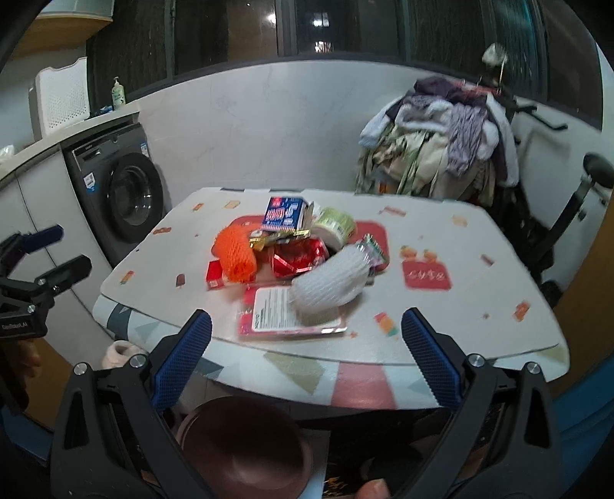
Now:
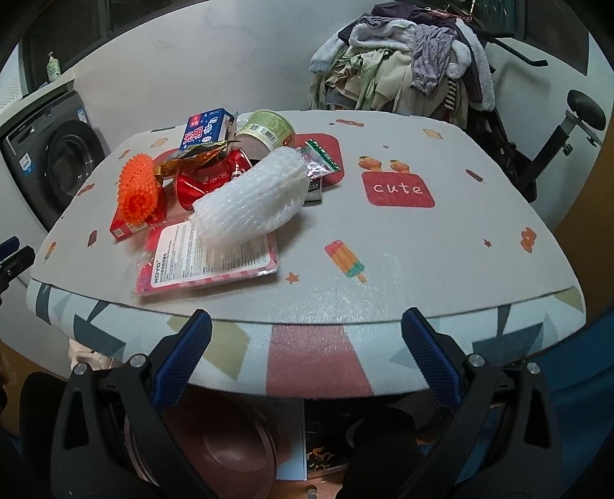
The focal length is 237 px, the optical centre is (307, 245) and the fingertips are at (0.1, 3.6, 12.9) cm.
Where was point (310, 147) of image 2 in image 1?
[368, 241]
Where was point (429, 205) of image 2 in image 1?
[447, 287]
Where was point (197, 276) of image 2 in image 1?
[290, 327]
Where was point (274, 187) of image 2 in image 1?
[348, 277]
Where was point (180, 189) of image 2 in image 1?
[276, 264]
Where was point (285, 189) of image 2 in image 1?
[354, 278]
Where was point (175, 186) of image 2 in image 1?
[271, 260]
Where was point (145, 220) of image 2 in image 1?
[243, 280]
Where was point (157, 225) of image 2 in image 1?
[250, 285]
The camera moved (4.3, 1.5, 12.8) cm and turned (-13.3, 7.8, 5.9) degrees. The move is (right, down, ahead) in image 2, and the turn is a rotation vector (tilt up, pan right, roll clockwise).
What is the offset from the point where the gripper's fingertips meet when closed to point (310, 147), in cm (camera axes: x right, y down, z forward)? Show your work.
Same point in image 1: (368, 241)
Lens distortion: too large to triangulate
Depth by eye ≈ 30.1 cm
Right of the camera ≈ 0.4 cm
Down from the camera ≈ -13.3 cm
Offset = (right, down, depth) - fingertips = (0.4, -13.3, 30.1) - (0.1, 3.6, 12.9) = (0.3, -16.9, 17.2) cm
Would closing now pinch that exact spot? no
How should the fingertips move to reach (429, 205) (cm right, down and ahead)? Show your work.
Same point in image 1: (447, 287)
Lens distortion: too large to triangulate
Depth by eye ≈ 27.5 cm
Right of the camera ≈ 15.8 cm
Down from the camera ≈ -5.3 cm
Offset = (right, down, depth) - fingertips = (15.8, -5.3, 27.5) - (0.1, 3.6, 12.9) = (15.7, -8.9, 14.6) cm
Would closing now pinch that exact spot? no
